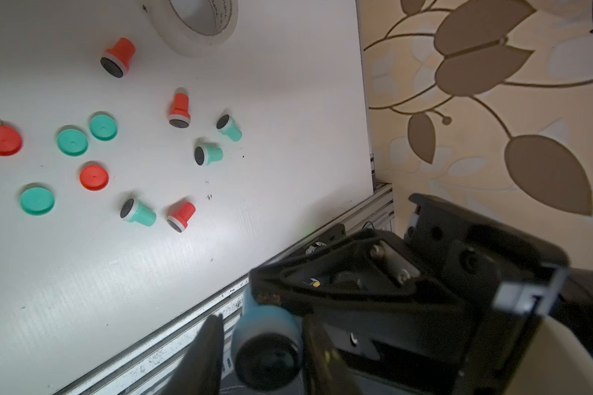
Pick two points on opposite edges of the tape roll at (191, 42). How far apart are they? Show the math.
Real size ≈ 10.3 cm
Opposite edges: (148, 13), (237, 13)
Size in the image = 237 − 148 = 89 px
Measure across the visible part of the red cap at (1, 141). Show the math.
Real size ≈ 2.6 cm
Opposite edges: (1, 125), (1, 155)
Size in the image = 155 − 125 = 30 px
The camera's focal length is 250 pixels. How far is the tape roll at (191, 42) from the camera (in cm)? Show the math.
Depth = focal length × real size ÷ size in the image = 250 × 10.3 ÷ 89 = 28.9 cm
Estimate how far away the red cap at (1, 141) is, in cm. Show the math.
Depth = focal length × real size ÷ size in the image = 250 × 2.6 ÷ 30 = 21.7 cm
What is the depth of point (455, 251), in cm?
11.0
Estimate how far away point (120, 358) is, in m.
0.30
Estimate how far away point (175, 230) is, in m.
0.33
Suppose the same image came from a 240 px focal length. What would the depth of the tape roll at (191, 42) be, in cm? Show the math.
Depth = focal length × real size ÷ size in the image = 240 × 10.3 ÷ 89 = 27.8 cm
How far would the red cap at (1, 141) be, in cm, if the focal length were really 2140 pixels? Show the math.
Depth = focal length × real size ÷ size in the image = 2140 × 2.6 ÷ 30 = 185.5 cm
